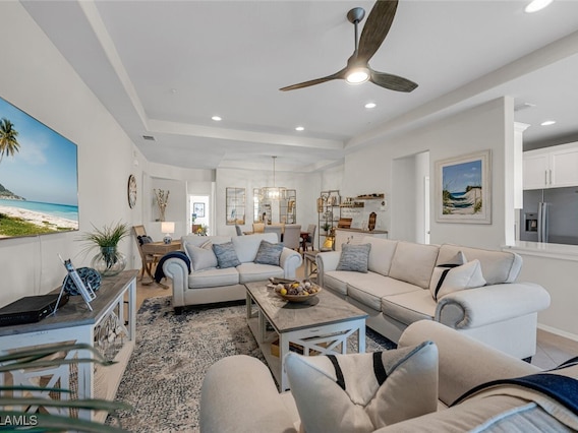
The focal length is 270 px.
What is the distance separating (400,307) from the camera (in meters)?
2.32

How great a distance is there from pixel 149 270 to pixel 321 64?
449 cm

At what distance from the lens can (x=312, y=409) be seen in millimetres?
733

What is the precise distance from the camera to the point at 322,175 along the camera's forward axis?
8.62 meters

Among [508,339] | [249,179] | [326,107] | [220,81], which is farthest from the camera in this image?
[249,179]

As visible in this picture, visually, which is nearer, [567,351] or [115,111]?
[567,351]

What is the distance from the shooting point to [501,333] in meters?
2.08

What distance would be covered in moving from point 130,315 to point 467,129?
14.5 ft

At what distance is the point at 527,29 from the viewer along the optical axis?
2.19m

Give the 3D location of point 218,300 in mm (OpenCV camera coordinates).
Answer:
(-929, 1108, 3549)

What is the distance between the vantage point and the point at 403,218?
4958 mm

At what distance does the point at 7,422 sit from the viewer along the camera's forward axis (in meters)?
0.93

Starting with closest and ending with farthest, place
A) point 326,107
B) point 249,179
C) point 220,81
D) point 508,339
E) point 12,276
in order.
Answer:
1. point 12,276
2. point 508,339
3. point 220,81
4. point 326,107
5. point 249,179

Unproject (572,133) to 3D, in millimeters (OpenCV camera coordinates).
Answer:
(4843, -1416, 4491)

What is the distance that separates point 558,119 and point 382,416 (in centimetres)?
511

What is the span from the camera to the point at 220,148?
555cm

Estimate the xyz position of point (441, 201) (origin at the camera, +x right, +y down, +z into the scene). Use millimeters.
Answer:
(2233, -217, 3886)

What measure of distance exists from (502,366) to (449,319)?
1088 millimetres

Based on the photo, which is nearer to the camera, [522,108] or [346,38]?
[346,38]

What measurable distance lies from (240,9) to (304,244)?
6.51 m

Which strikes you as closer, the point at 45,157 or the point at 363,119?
the point at 45,157

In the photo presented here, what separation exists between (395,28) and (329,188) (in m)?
6.02

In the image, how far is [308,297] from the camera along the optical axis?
2.30 m
